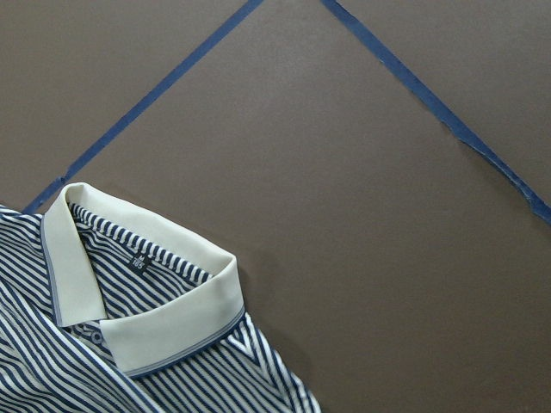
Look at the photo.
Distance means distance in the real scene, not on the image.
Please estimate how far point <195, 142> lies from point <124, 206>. approx. 74 mm
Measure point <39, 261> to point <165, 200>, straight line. approx. 110 mm
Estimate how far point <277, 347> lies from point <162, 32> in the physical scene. approx. 277 mm
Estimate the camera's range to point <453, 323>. approx. 253 mm
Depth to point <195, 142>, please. approx. 321 mm
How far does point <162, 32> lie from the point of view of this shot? approx. 345 mm
